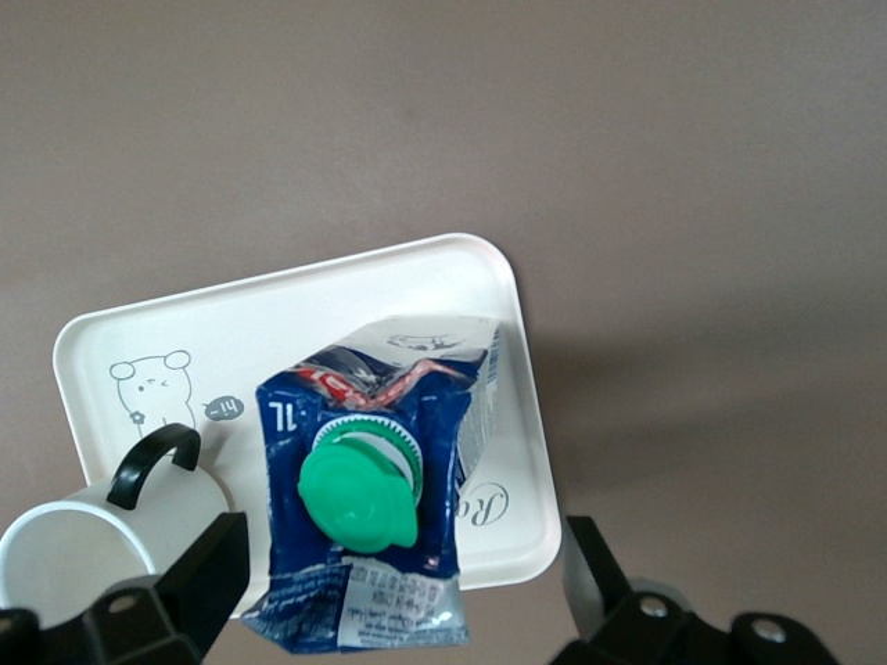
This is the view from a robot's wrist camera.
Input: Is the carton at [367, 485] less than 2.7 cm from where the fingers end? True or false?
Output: False.
